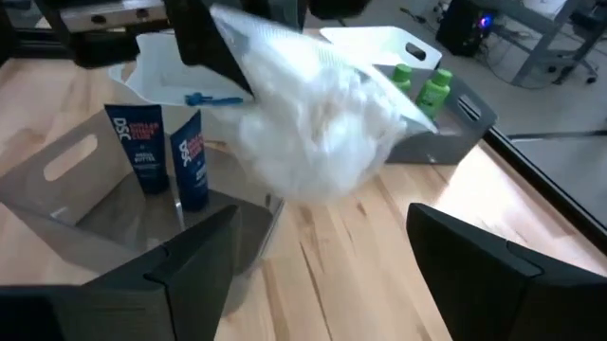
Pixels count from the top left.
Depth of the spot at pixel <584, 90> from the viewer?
303.8 centimeters
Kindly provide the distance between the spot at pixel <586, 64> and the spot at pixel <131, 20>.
437.5 centimeters
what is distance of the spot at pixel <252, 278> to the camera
27.9 centimeters
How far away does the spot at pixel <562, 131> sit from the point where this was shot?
237.0 centimeters
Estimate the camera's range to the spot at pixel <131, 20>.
16.1 centimeters
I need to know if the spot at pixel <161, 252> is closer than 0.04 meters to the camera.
no
